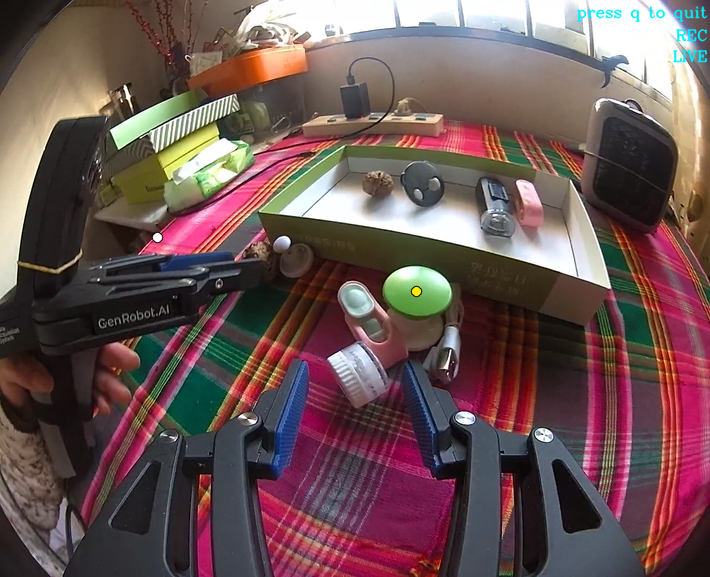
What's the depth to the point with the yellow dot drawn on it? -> Estimated at 4.9 inches.
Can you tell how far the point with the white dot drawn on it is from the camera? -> It's roughly 11.3 inches from the lens.
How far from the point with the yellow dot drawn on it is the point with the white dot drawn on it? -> roughly 13.3 inches
